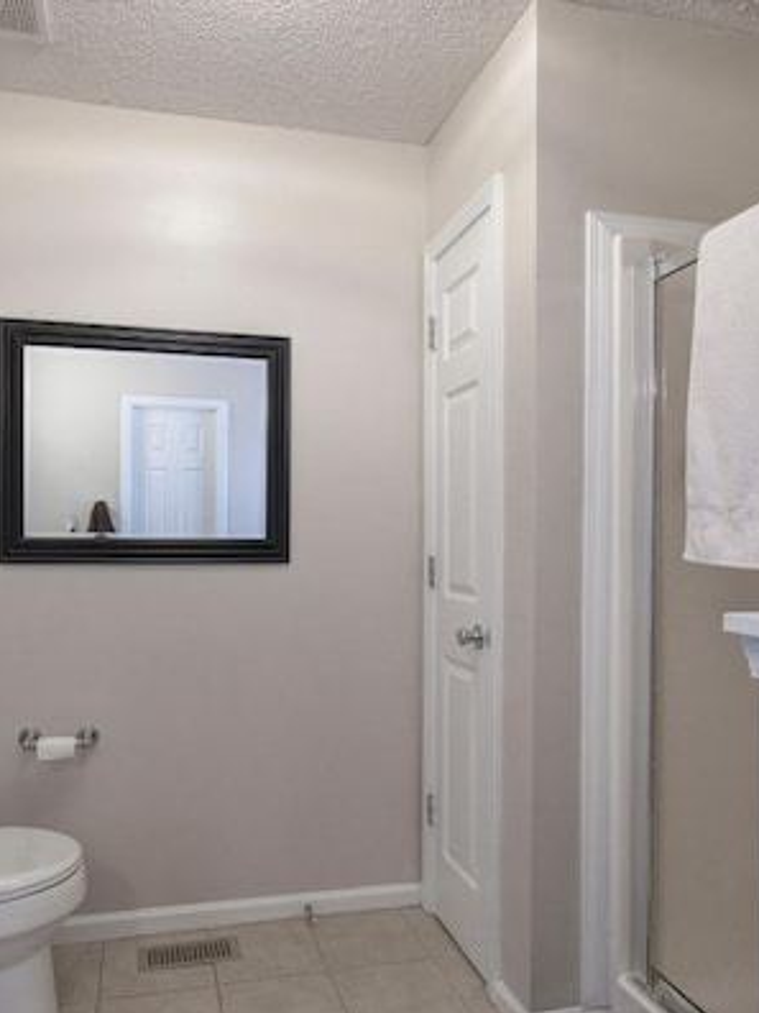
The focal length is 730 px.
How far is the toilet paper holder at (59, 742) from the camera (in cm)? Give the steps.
Edges: (17, 742), (99, 740)
True span ≈ 24.3 cm
Span in the image = √((99 - 17)² + (742 - 740)²) = 82 px
Depth = focal length · true span / span in the image = 730 · 24.3 / 82 = 216.3 cm
